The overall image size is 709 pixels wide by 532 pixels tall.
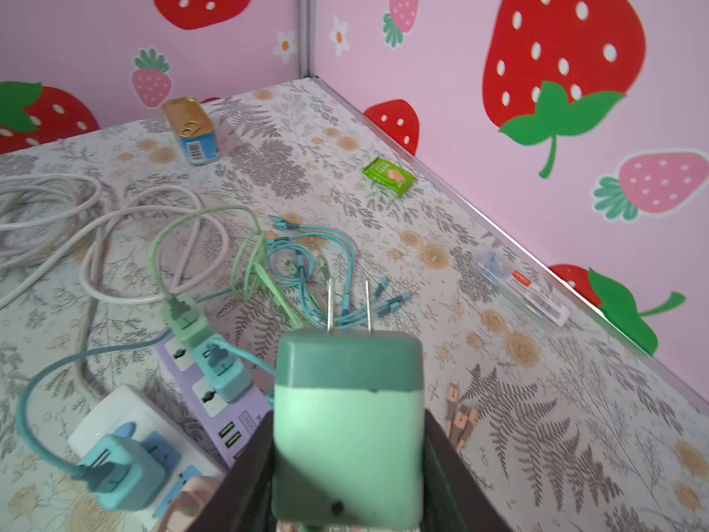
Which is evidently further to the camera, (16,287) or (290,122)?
(290,122)

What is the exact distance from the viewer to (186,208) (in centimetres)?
40.4

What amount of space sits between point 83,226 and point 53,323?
0.13 metres

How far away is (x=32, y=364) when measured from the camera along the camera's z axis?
0.28m

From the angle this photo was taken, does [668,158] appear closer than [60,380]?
No

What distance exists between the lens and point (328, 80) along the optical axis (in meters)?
0.67

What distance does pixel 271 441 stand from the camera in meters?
0.08

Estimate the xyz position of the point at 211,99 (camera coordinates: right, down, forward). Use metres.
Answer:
(-0.307, -0.333, 0.623)

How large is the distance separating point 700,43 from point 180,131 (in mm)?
581

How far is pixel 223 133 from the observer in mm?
514

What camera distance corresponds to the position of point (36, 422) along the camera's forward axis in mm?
260

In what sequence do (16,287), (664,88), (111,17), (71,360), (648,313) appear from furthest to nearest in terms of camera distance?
(111,17) → (648,313) → (16,287) → (664,88) → (71,360)

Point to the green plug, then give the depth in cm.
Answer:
(347, 432), 7.7 cm

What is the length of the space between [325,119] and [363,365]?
1.890 feet

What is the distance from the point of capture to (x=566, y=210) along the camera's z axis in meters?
0.40

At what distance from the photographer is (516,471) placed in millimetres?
287

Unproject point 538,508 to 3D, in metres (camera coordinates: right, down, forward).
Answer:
(0.164, 0.202, 0.274)

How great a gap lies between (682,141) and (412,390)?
1.327 feet
